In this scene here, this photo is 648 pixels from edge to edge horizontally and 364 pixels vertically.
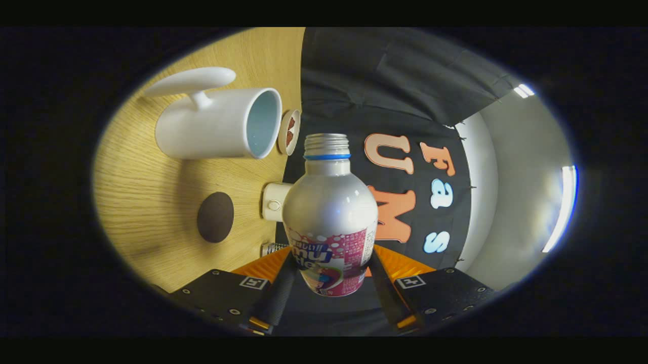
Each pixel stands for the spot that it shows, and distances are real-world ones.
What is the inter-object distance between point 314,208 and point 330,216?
1.1 cm

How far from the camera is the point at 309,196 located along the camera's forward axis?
96 mm

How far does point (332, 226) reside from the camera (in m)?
0.092

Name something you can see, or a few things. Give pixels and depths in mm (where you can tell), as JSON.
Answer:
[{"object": "bottle", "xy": [330, 217], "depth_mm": 92}, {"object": "dark round coaster", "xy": [215, 217], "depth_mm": 209}, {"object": "small cream-coloured fitting", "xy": [273, 201], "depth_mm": 415}, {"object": "small round dish", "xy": [289, 132]}, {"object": "wooden counter", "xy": [147, 182]}, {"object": "white cup", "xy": [217, 124]}]

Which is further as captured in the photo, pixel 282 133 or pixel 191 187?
pixel 282 133

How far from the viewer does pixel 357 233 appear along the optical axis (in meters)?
0.097

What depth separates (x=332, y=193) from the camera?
0.095 meters

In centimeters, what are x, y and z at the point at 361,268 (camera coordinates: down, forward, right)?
(7.2, 11.4, 2.5)

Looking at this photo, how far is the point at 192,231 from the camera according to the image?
155 mm

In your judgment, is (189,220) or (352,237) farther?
(189,220)

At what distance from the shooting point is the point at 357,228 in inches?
3.77

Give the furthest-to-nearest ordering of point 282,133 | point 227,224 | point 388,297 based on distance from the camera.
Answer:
point 282,133 > point 227,224 > point 388,297

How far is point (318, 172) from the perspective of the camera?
0.100 meters

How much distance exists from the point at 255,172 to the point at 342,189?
0.317 meters

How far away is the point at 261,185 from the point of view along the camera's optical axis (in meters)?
0.412

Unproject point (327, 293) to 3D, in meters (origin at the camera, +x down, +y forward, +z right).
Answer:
(0.105, 0.117, -0.002)

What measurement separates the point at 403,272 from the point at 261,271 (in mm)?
95

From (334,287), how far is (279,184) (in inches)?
15.08
